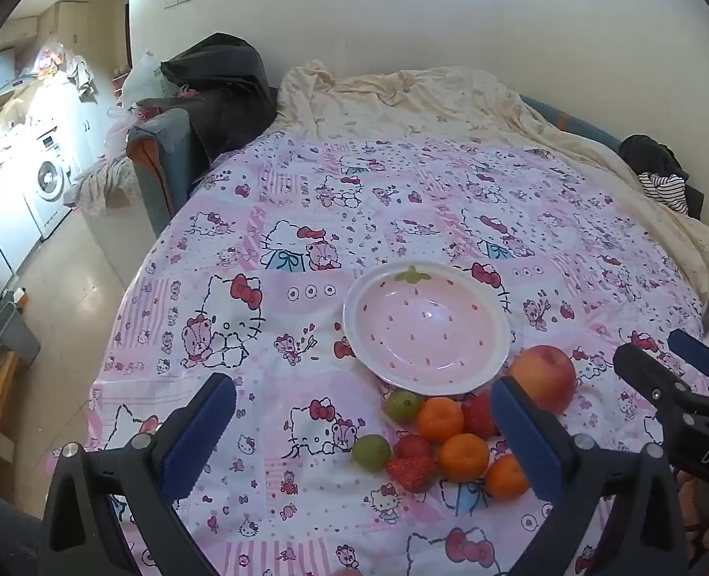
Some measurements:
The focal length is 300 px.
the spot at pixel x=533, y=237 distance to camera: 0.476 m
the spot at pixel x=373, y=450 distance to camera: 0.216 m
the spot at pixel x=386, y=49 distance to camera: 1.175 m
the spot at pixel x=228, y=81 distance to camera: 0.842 m
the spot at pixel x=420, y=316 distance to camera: 0.366 m
